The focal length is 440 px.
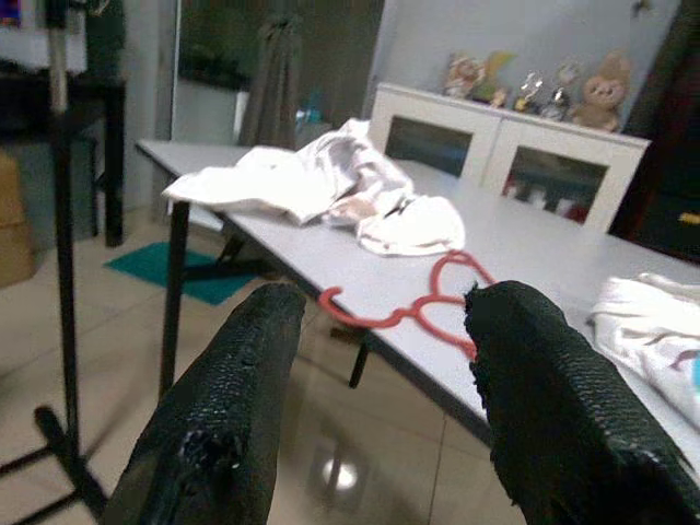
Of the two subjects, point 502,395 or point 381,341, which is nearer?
point 502,395

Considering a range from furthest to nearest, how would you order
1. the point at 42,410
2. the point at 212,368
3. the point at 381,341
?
the point at 42,410 → the point at 381,341 → the point at 212,368

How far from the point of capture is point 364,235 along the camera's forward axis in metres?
0.528

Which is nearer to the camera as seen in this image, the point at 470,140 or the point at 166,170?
the point at 166,170

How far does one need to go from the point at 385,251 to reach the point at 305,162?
7.71 inches

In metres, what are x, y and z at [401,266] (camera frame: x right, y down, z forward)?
(0.058, 0.013, 0.483)

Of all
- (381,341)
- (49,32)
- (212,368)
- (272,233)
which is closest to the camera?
(212,368)

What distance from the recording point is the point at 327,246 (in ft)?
1.606

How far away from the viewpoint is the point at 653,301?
1.341ft

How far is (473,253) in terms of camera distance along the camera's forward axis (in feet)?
1.924

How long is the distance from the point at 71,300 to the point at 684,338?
0.912 m

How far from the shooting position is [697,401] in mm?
313

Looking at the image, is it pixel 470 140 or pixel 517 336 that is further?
pixel 470 140

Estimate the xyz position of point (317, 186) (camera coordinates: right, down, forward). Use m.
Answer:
(-0.042, -0.092, 0.596)

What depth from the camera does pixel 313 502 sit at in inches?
41.29

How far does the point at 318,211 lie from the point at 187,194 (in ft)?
0.532

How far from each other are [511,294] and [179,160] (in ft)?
2.296

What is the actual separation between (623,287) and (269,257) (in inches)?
13.82

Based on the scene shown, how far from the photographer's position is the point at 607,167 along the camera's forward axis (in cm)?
124.8

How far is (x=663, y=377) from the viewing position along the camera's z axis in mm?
342

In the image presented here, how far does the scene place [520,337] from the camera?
0.259 ft

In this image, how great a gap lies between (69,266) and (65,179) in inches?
6.34

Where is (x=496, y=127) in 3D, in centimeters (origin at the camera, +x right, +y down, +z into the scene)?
(43.1, -37.2, 129.3)
